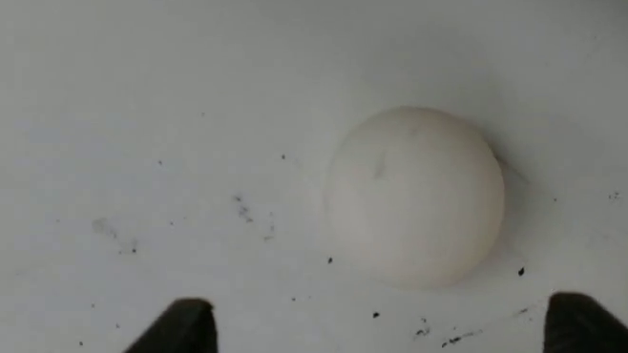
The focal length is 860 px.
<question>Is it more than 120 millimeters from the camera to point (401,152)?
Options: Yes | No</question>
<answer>Yes</answer>
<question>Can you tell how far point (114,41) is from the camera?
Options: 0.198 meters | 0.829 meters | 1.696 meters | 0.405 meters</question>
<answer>0.198 meters</answer>
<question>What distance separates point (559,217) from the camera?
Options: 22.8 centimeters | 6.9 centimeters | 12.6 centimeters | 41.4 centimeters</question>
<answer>22.8 centimeters</answer>
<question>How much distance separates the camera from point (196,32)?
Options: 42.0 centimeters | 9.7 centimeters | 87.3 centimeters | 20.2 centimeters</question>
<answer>20.2 centimeters</answer>
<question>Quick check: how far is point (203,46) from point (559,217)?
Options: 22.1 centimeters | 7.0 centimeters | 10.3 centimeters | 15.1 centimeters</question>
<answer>10.3 centimeters</answer>
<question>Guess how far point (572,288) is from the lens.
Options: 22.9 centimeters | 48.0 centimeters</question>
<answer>22.9 centimeters</answer>
